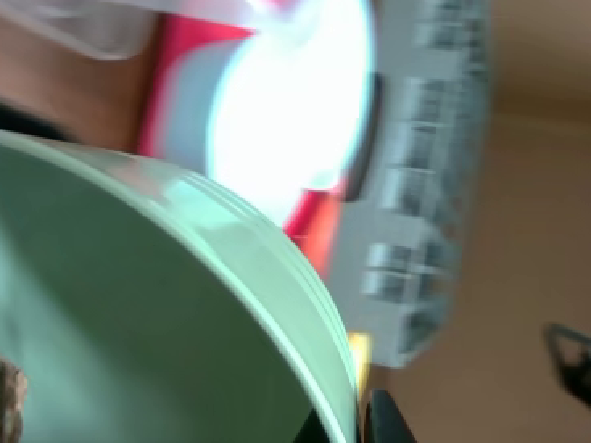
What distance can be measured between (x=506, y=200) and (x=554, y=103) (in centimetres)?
20.7

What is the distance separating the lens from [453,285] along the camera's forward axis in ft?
3.389

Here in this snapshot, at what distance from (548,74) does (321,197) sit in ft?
1.800

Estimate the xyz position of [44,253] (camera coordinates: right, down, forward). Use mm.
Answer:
(-58, 8, 130)

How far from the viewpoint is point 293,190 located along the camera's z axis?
359mm

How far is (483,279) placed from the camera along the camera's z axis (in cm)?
101.7

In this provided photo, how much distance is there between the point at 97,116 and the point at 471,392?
0.968 metres

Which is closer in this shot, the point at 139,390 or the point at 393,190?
the point at 139,390

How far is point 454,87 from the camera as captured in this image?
55.1 centimetres

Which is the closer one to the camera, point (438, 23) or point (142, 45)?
point (142, 45)

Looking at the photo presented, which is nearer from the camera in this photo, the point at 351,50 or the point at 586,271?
the point at 351,50

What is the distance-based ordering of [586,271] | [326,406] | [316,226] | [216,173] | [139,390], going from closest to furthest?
[326,406], [139,390], [216,173], [316,226], [586,271]

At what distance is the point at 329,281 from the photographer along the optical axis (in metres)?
0.572

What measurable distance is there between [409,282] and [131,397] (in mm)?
442

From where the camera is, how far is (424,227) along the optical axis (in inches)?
21.55

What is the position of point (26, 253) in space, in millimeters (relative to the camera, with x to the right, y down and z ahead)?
(-62, 8, 129)

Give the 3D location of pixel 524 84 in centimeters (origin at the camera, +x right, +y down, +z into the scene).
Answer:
(40.0, -24.0, 87.4)

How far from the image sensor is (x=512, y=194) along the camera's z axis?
3.307 ft

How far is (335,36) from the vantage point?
18.50 inches

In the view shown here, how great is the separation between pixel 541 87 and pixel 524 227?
0.278 metres

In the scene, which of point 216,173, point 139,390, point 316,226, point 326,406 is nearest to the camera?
point 326,406

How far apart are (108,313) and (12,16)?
0.134 m

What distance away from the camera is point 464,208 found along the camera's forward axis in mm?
1017
